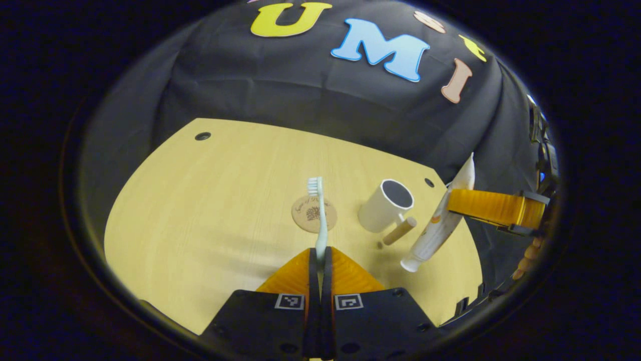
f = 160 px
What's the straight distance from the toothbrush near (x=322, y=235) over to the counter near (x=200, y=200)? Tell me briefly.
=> About 0.275 meters, straight-line.
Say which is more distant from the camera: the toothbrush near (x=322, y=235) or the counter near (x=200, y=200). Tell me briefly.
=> the counter
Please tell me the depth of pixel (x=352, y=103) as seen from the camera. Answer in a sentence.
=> I'd say 0.631 meters.
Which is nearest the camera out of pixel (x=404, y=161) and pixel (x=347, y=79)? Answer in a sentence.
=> I'd say pixel (x=347, y=79).
